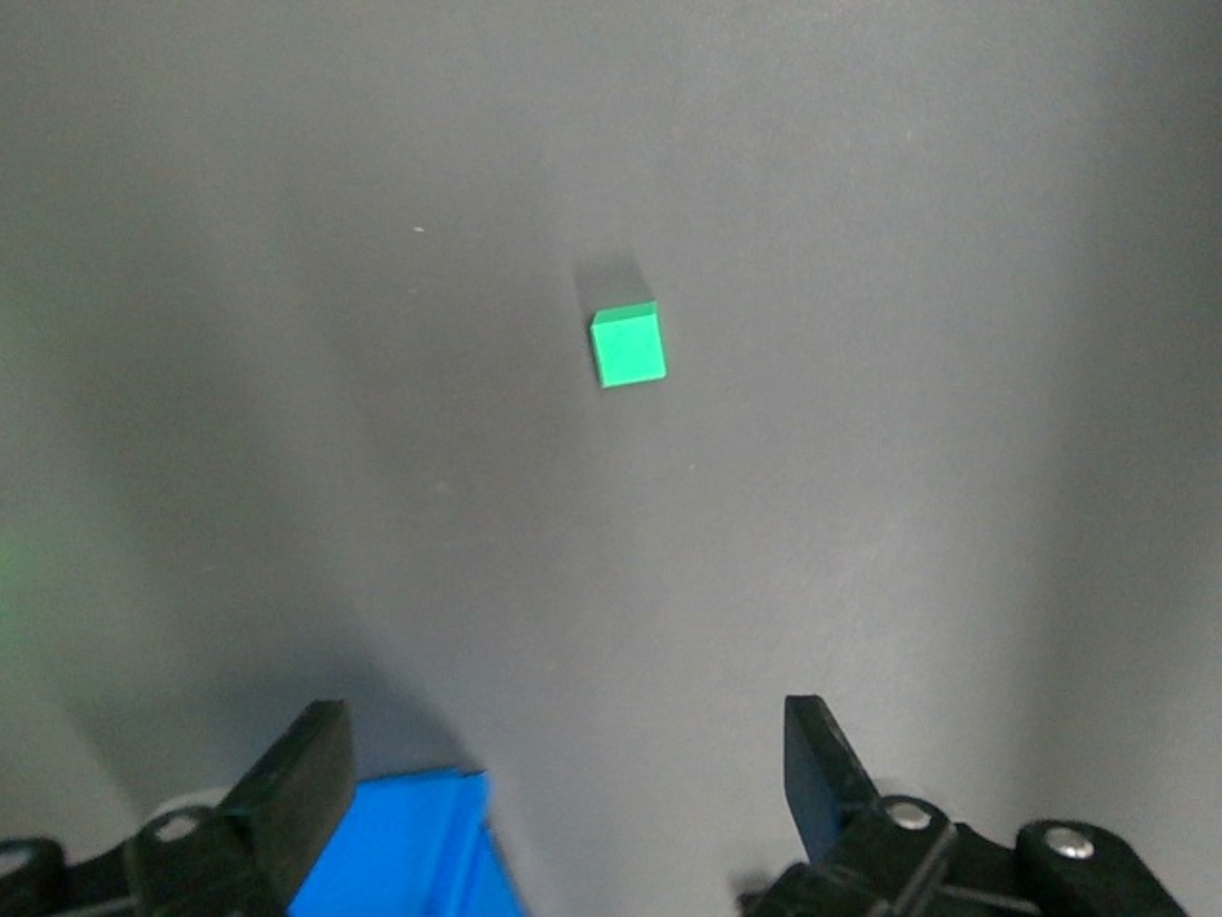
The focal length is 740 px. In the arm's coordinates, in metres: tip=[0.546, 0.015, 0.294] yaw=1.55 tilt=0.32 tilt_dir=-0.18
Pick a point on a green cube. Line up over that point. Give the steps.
Green cube: at (625, 333)
Going straight down, the gripper lands at: (621, 385)
Offset right in the picture ~ 0.002 m
Offset up in the picture ~ 0.029 m
Picture right, in the arm's axes = (cos(yaw), sin(yaw)) = (cos(1.55), sin(1.55)) = (0.021, 1.000)
Picture up, in the arm's axes = (-sin(yaw), cos(yaw)) = (-1.000, 0.021)
Move = offset right * picture right + offset up * picture up = 0.002 * (0.021, 1.000) + 0.029 * (-1.000, 0.021) = (-0.029, 0.003) m
Target = tip + move = (0.546, 0.015) + (-0.029, 0.003) = (0.517, 0.018) m
Length of the move = sqrt((-0.029)**2 + 0.003**2) = 0.029 m
Lined up before moving (within 0.02 m)? 0.029 >= 0.02, so no
